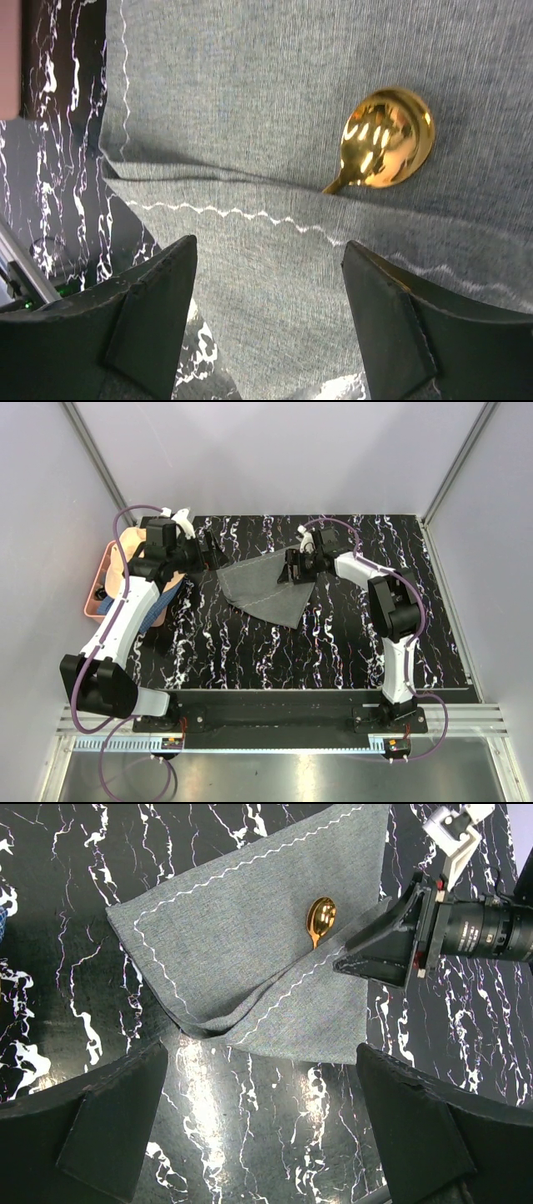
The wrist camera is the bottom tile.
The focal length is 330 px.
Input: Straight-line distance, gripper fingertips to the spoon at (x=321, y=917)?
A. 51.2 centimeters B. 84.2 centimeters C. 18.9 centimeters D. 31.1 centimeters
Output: D. 31.1 centimeters
